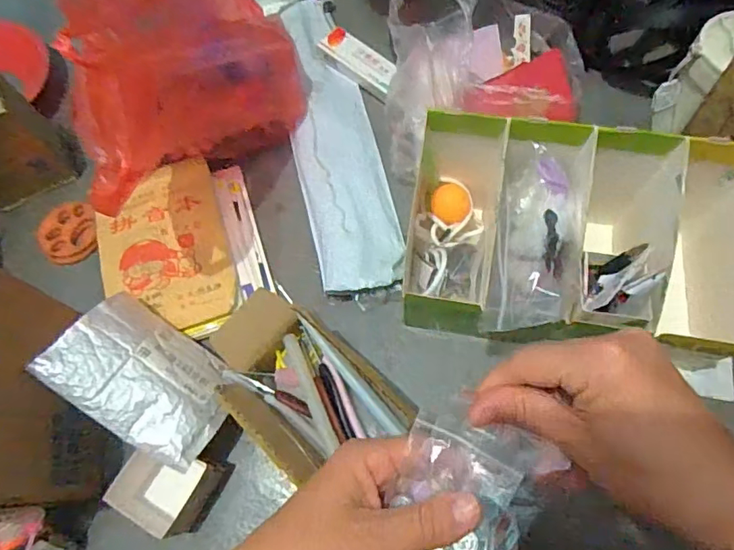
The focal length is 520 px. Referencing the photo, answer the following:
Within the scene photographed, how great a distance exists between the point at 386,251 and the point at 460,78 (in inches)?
7.15

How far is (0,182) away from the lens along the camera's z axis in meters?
0.557

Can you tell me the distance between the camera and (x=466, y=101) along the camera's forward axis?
46.1 centimetres

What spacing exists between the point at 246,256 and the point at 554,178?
0.315m

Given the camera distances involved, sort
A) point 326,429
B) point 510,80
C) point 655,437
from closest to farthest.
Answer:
point 655,437
point 326,429
point 510,80

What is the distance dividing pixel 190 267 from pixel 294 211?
130 millimetres

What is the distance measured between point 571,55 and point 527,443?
1.226 ft

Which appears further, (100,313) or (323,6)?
(323,6)

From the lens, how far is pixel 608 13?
58.3 centimetres

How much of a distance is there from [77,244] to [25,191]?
91 millimetres

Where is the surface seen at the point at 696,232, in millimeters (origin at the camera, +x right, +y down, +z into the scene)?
(308, -41, 479)

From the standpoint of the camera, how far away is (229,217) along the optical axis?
56.0 cm

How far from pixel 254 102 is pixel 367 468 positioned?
1.343 feet

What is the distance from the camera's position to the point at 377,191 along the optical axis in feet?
1.841

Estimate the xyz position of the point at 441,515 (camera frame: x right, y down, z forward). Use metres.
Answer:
(0.037, 0.117, 0.261)

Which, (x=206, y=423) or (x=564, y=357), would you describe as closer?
(x=564, y=357)

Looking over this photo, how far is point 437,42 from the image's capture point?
465 mm

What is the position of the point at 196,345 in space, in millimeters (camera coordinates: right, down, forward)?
(-160, 65, 494)

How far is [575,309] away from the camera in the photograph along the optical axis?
430 millimetres

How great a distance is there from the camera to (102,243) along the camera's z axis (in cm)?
54.7

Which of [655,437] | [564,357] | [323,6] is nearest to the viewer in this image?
[655,437]

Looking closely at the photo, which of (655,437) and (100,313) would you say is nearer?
(655,437)

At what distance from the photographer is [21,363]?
0.406 metres
